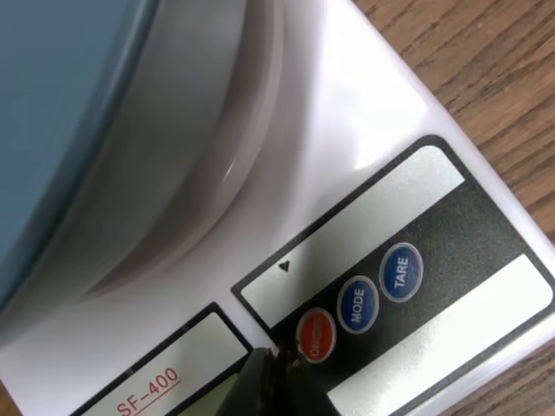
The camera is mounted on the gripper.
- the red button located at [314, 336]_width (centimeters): 1.0
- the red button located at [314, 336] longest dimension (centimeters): 1.5
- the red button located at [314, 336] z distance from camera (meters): 0.116
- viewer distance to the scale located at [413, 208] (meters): 0.110
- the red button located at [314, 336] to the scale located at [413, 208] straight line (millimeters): 44
